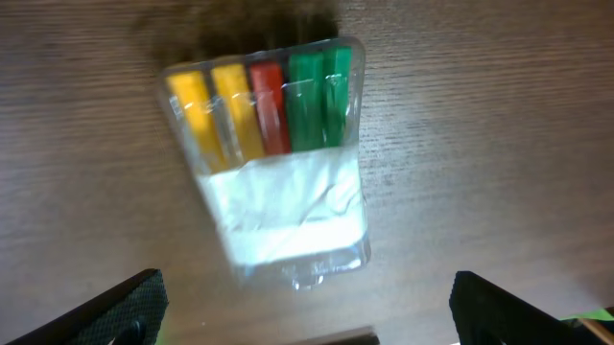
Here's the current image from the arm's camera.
I'd like to know the distance between the spot at pixel 409,157 and the spot at pixel 180,232. I need it in metres. -> 0.127 metres.
How far do you reckon the spot at pixel 107,220 is from the spot at pixel 177,269? I need it in metres. -> 0.049 metres.
which one closer to camera, the spot at pixel 180,232 or the spot at pixel 316,225? -> The spot at pixel 316,225.
